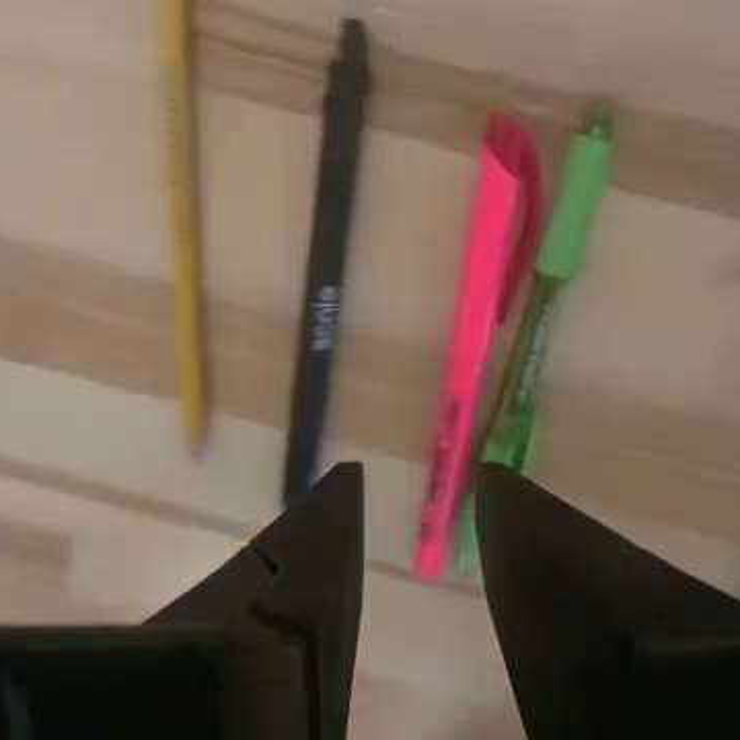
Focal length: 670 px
Say the move that gets the fingers lined up with the black pen located at (321, 268). Use cm. Left by 2.1 centimeters, up by 1.9 centimeters.
Say the move that gets the fingers lined up with the green pen located at (551, 288). Use cm. Right by 4.1 centimeters, up by 1.5 centimeters.
Please report the distance between the lens and the green pen located at (551, 288). Use cm. 18.0 centimeters.
From the fingertips, how far forward (along the gripper axis) is the black pen located at (321, 268) (cm)? 8.5 centimeters.
